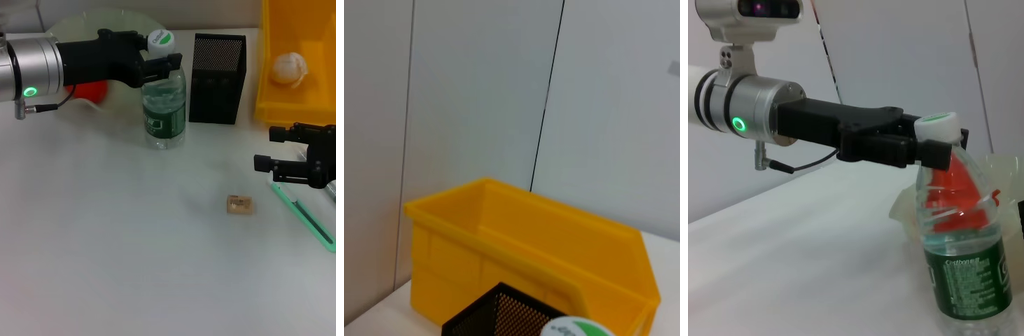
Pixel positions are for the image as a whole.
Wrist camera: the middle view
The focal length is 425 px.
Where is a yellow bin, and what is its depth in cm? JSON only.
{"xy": [534, 245], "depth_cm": 47.9}
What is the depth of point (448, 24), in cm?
45.3
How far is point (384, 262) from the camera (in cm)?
46.3
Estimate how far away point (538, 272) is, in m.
0.330
